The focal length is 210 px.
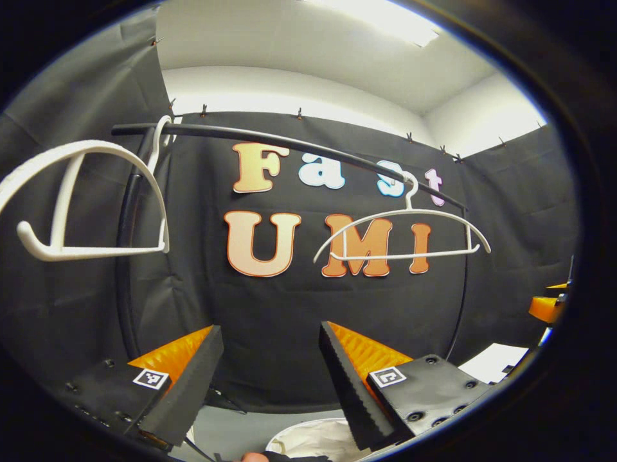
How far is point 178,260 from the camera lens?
0.79 m

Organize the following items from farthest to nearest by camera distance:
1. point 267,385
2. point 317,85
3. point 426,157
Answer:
1. point 317,85
2. point 426,157
3. point 267,385

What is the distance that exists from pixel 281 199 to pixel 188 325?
2.708 feet

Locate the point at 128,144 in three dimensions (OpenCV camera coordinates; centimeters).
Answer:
(-62.0, -36.6, 45.6)

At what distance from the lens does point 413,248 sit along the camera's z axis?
0.95 m

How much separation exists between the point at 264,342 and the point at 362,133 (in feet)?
4.44

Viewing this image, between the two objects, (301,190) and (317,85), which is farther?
(317,85)

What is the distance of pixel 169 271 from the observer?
75.8 centimetres

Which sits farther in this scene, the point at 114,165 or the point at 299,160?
the point at 299,160

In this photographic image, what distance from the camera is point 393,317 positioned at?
34.43 inches

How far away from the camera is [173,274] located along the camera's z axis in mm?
768

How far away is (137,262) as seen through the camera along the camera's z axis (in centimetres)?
58.9

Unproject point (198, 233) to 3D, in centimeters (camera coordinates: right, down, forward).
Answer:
(-51.8, 1.5, 87.3)

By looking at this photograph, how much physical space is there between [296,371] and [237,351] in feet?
1.06

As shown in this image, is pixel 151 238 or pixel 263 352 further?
pixel 263 352

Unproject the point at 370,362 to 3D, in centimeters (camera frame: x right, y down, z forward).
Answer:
(3.7, 7.6, 8.3)

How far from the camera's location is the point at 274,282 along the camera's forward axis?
88.3 cm

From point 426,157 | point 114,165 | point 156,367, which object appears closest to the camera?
point 156,367

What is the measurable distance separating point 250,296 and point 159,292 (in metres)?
0.42

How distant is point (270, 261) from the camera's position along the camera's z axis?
2.930 ft

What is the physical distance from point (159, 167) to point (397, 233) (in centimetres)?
120.8

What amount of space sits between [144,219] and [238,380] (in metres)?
1.04

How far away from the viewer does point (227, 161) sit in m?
0.91
